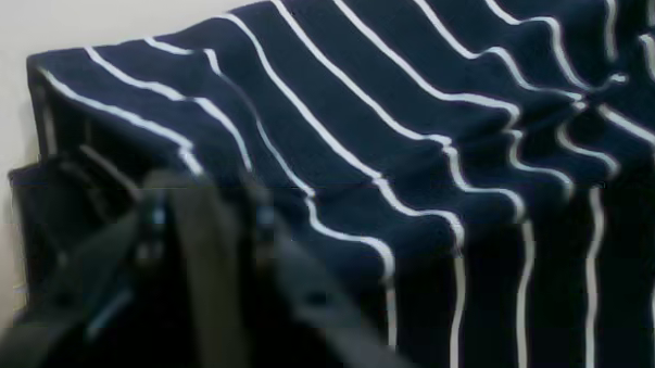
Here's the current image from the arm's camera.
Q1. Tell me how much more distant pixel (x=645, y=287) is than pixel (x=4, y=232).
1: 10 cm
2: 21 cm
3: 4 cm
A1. 3

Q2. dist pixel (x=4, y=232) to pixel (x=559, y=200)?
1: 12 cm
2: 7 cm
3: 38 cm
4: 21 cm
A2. 4

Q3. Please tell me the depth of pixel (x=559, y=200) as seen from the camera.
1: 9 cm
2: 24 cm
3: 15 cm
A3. 2

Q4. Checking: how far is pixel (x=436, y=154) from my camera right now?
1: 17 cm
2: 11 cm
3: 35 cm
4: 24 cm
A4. 4

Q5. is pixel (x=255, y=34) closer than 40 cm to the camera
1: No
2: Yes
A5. 2

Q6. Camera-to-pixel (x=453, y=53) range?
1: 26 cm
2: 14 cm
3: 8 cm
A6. 1

